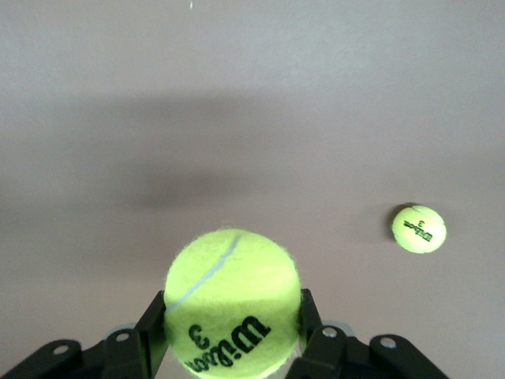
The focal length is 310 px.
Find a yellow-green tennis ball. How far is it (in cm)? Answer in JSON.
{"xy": [232, 296], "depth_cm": 11.4}
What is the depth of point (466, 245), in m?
0.49
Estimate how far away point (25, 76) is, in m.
0.40
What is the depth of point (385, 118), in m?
0.42
